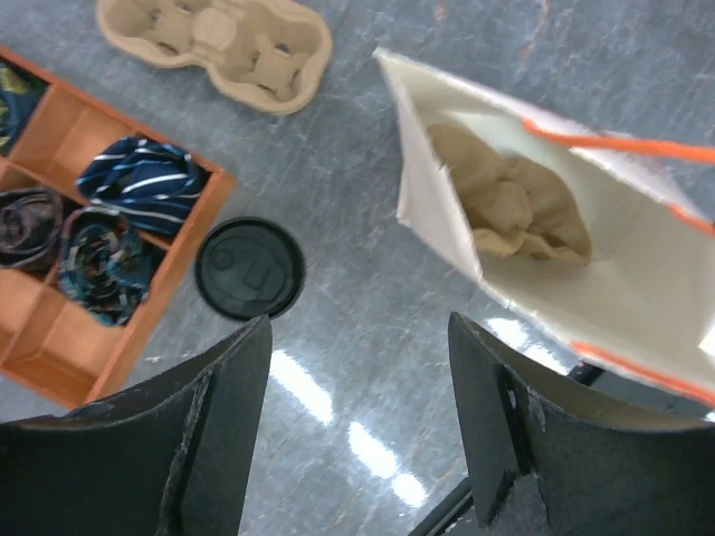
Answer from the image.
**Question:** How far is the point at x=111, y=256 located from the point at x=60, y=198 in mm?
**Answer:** Close to 74 mm.

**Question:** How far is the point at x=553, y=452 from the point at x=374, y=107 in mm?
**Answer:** 436 mm or so.

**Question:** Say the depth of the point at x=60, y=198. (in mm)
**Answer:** It's about 381 mm away.

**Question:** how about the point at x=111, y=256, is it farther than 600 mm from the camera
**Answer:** Nope.

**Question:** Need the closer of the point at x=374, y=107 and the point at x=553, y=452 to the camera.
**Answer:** It's the point at x=553, y=452.

